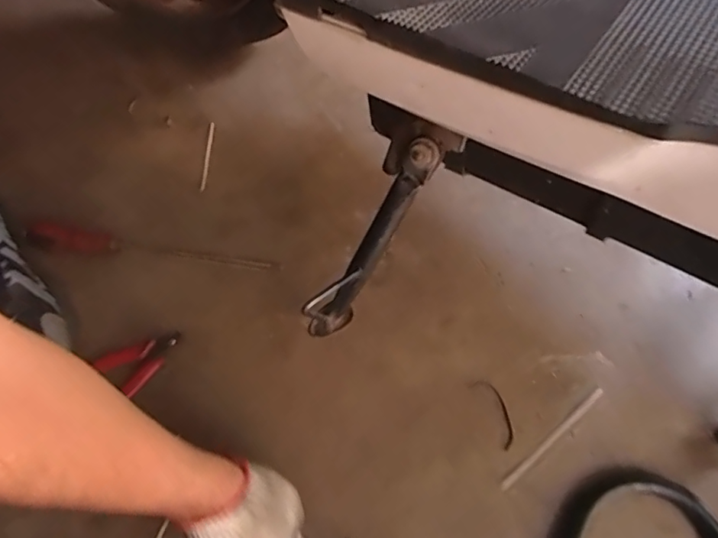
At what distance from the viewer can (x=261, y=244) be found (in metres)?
0.643

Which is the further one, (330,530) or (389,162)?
(330,530)

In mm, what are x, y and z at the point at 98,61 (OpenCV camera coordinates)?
(-384, -305, 766)

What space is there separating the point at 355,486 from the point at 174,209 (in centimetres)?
41.4

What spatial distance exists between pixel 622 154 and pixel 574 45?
66 millimetres

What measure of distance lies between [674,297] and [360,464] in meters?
0.406

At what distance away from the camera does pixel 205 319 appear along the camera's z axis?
0.606 meters

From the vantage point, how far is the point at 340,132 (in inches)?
27.64

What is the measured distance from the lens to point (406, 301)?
0.599 metres

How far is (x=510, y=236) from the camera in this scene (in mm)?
632

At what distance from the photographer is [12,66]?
755 millimetres

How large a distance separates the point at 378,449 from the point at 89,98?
0.624 meters

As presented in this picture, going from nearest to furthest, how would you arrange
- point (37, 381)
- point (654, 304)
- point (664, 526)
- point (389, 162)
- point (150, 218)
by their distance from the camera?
point (37, 381), point (389, 162), point (664, 526), point (654, 304), point (150, 218)

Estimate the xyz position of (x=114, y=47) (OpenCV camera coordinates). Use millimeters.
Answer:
(-362, -328, 773)

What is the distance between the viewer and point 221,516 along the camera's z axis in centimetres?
39.6

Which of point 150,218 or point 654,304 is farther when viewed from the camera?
point 150,218

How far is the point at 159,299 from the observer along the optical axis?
615 millimetres

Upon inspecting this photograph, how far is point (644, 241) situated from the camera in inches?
16.38

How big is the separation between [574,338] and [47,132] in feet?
2.391

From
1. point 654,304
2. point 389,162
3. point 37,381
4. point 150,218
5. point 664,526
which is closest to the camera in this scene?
point 37,381

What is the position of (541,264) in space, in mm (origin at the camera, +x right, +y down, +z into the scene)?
(217, -6, 621)

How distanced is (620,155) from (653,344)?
373mm

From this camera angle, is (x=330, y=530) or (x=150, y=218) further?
(x=150, y=218)
